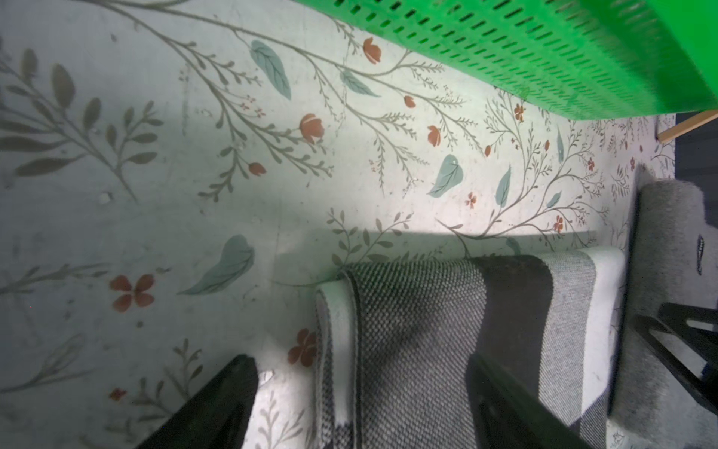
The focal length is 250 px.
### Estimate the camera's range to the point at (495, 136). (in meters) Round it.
0.18 meters

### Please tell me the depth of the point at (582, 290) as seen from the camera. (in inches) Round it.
8 inches

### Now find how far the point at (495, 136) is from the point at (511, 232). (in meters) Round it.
0.07 meters

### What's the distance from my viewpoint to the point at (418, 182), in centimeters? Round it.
15 centimeters

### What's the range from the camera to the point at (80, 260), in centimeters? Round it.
8 centimeters

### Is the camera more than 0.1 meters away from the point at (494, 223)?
yes

